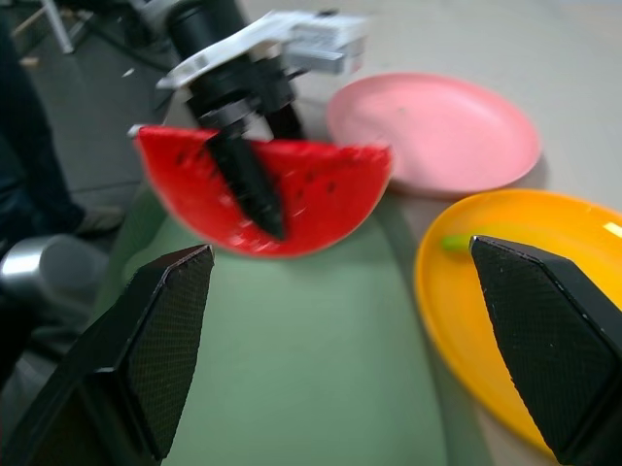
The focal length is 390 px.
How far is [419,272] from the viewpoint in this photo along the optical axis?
24.2 cm

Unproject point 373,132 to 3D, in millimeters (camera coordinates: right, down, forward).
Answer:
(65, -97, 371)

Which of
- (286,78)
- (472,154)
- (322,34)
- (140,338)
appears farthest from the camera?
(472,154)

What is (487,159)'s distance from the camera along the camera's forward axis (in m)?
0.34

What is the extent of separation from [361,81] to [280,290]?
26.5cm

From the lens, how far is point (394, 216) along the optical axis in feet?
0.95

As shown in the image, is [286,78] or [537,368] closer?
[537,368]

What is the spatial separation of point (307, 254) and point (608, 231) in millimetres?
213

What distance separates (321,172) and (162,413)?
18.3 cm

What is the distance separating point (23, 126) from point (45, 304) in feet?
2.46

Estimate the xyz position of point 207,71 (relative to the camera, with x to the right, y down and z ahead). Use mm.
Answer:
(-54, -89, 210)

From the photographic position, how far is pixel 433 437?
0.19 metres

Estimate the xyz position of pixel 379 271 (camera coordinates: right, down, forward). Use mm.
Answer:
(49, 26, 256)

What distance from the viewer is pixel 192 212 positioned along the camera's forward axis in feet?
0.80

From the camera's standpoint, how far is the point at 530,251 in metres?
0.08

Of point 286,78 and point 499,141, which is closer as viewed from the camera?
point 286,78

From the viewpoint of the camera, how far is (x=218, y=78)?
0.690 ft

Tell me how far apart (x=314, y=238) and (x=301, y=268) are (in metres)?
0.02

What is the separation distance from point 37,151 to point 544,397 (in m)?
1.16

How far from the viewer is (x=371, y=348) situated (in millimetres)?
220

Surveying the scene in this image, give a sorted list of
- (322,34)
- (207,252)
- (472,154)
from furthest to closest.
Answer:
(472,154) → (322,34) → (207,252)

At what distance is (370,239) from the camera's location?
0.28 metres

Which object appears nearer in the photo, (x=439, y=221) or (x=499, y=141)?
(x=439, y=221)
